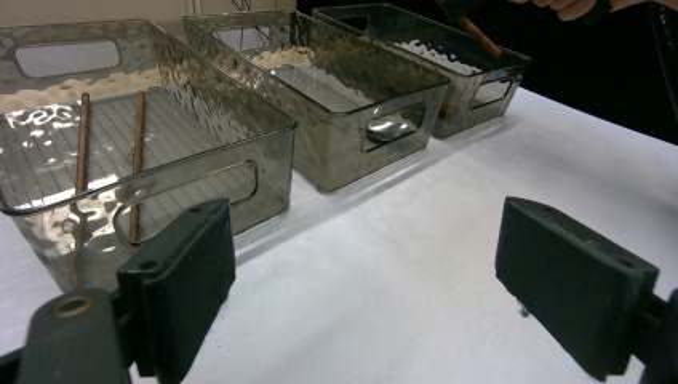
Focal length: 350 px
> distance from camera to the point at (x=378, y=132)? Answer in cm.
38.2 cm
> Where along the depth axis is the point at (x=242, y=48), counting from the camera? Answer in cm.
45.0 cm
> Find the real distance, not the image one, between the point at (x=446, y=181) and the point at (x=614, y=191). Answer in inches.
7.4 in
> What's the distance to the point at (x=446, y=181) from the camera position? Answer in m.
0.334 m
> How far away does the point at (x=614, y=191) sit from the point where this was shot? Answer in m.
0.360 m
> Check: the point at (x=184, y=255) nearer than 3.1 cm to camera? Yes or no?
no
